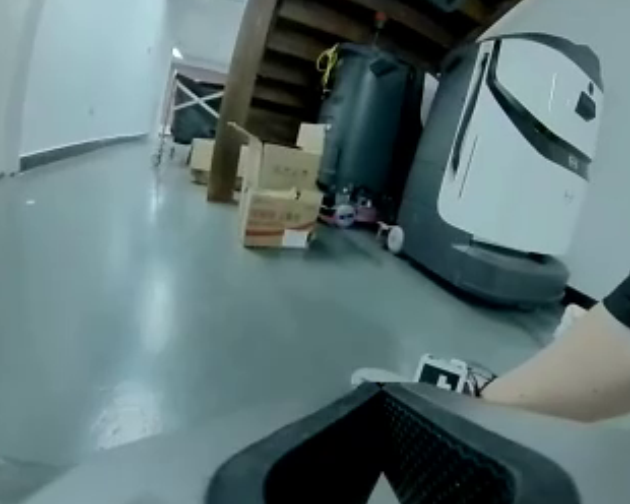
**Calculate the distance from the surface at [590, 185] to the surface at [476, 383].**
128 cm

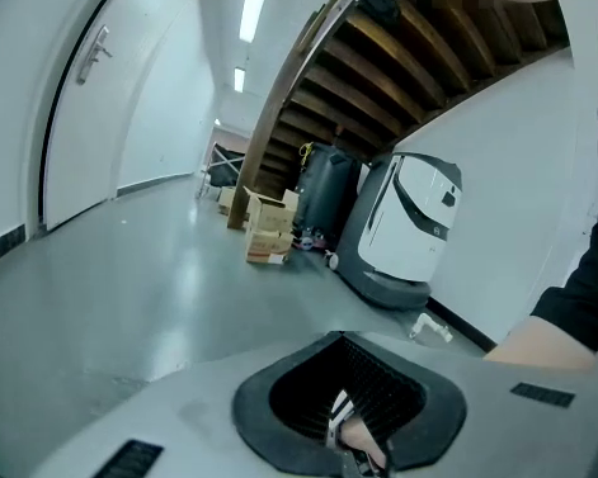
**Calculate the distance from the surface at [431, 195] to the surface at [173, 126].**
331 cm

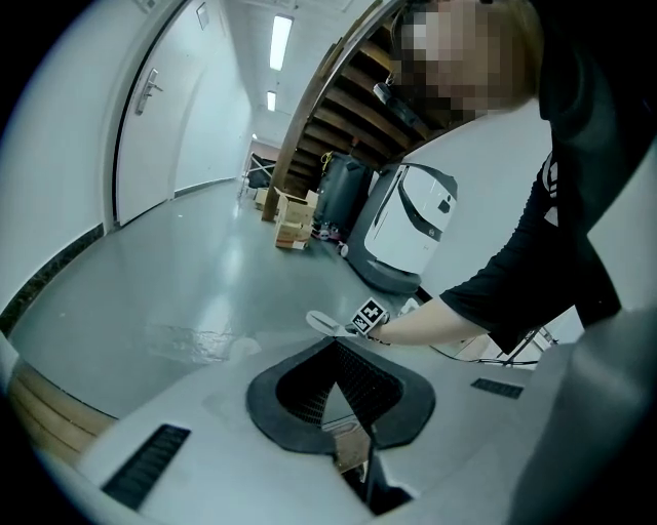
**Calculate the distance from the surface at [301, 169] to the surface at [270, 161].**
59 cm

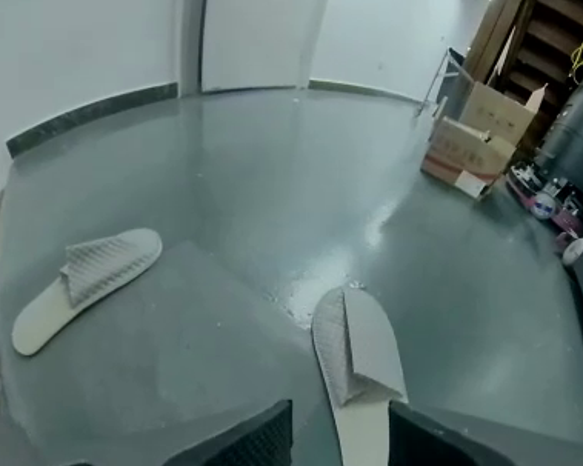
**Calculate the distance from the surface at [422, 196] to the surface at [382, 289].**
46 cm

